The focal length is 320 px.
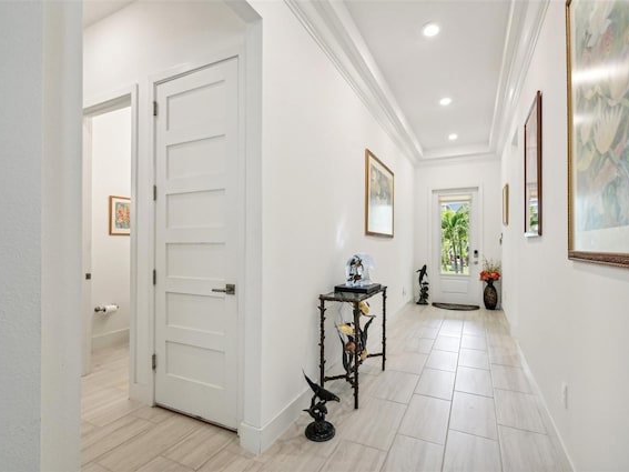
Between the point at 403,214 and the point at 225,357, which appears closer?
the point at 225,357

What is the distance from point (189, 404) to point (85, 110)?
2.41 meters

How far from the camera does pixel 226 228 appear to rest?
2.06 metres

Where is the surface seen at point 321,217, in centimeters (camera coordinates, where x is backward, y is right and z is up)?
(-253, 5, 15)

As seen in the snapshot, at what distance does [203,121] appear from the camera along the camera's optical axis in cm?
217

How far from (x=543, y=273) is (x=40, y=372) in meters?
2.59

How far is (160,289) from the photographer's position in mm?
2337

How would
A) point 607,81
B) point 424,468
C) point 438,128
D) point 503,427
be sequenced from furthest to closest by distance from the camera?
point 438,128 > point 503,427 > point 424,468 > point 607,81

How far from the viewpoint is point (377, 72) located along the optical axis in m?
3.34

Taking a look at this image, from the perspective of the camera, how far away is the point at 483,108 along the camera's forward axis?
4301 mm

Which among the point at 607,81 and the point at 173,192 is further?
the point at 173,192

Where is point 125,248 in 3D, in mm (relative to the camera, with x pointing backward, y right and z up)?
(-3851, -2191, -143)

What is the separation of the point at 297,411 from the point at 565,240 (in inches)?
73.9

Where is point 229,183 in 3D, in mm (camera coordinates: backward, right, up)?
(-2046, -532, 326)

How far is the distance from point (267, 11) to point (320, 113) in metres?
0.79

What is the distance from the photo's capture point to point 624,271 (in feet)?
3.36

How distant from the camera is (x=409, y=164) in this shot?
19.2 feet

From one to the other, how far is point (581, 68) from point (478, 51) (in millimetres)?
2043

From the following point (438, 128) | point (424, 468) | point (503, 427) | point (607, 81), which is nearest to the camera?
point (607, 81)

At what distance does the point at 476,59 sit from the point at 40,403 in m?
3.92

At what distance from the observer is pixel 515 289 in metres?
3.68

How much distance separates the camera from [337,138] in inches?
111

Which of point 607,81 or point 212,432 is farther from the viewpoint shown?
point 212,432
